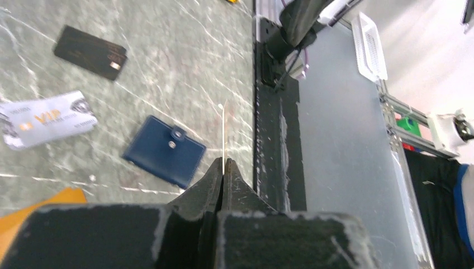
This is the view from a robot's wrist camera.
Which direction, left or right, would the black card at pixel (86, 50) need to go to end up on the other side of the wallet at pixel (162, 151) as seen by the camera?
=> Right.
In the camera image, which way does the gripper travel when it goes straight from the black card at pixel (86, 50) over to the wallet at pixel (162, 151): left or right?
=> Right.
